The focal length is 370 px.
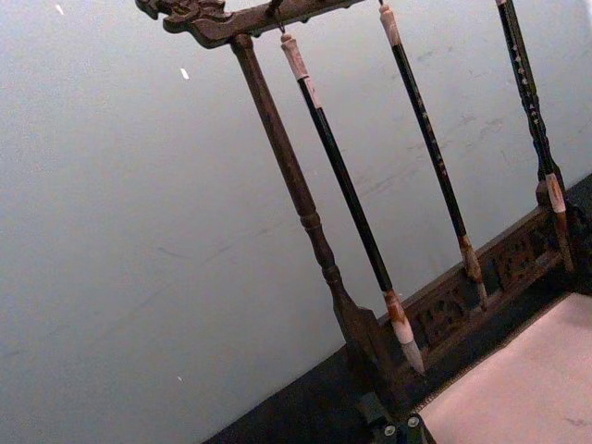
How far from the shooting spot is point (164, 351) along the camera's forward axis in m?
0.37

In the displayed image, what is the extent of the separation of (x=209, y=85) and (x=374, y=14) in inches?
7.92

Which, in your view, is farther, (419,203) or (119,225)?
(419,203)

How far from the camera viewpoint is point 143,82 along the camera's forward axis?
0.33m

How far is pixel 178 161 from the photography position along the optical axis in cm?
35.3

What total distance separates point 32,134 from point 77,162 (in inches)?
1.54

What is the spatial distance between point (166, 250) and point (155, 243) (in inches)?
0.46

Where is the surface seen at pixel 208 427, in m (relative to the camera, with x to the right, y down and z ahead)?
(-0.097, 0.231, 0.395)

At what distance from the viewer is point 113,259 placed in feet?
1.13

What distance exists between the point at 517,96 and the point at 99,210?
538 millimetres

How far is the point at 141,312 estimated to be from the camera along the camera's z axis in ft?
1.17

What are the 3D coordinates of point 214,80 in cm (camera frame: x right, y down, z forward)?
(-8.2, -13.3, 35.6)

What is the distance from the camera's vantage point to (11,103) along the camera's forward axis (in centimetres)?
30.0

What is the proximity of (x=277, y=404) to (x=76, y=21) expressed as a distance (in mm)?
399

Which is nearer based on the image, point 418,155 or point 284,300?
point 284,300

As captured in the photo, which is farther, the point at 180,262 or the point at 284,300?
the point at 284,300

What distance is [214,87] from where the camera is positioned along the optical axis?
0.36m

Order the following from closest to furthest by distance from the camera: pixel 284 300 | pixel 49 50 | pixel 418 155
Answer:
pixel 49 50, pixel 284 300, pixel 418 155

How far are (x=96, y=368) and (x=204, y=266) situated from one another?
0.14 metres

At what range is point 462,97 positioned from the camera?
467 mm

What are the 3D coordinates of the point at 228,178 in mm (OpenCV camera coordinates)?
(-70, -38, 374)

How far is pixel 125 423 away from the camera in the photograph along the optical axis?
0.36 meters

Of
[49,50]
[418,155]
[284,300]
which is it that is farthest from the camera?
[418,155]
